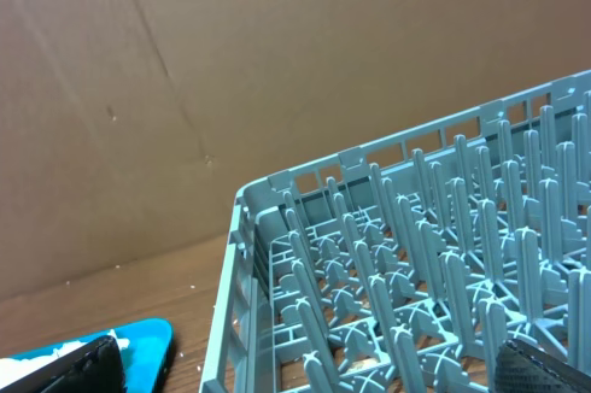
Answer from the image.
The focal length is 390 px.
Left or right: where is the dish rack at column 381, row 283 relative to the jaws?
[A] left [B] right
B
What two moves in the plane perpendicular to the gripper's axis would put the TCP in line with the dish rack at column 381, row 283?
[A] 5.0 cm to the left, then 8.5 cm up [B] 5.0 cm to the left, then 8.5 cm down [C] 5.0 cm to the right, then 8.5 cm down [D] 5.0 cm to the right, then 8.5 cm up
C
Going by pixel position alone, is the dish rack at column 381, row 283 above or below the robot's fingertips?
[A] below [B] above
B
